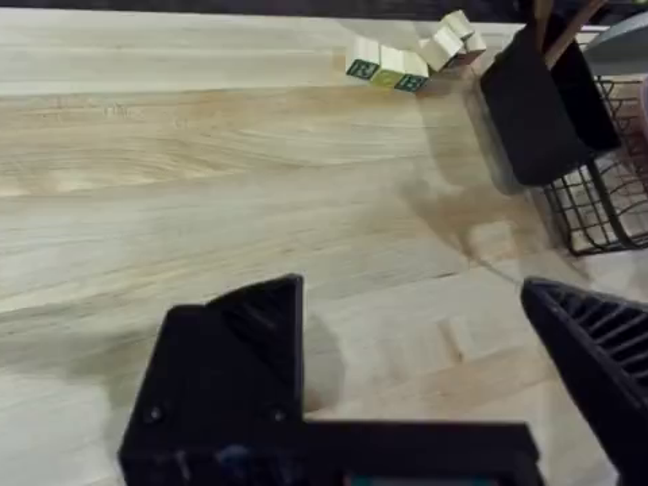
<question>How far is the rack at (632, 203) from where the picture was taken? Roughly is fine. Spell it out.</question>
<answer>Six hundred eighty-three millimetres.</answer>
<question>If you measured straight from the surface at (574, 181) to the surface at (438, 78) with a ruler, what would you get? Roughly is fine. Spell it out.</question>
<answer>Two hundred twenty-five millimetres.</answer>
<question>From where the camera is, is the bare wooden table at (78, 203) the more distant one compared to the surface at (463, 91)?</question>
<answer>Nope.</answer>
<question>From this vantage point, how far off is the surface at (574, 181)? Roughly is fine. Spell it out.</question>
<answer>Six hundred fifty-one millimetres.</answer>
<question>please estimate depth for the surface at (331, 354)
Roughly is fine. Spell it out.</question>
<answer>Four hundred fifty-three millimetres.</answer>
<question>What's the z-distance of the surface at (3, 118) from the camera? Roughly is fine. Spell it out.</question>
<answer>Four hundred one millimetres.</answer>
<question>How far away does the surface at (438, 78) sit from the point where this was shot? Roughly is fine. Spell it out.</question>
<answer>Six hundred nine millimetres.</answer>
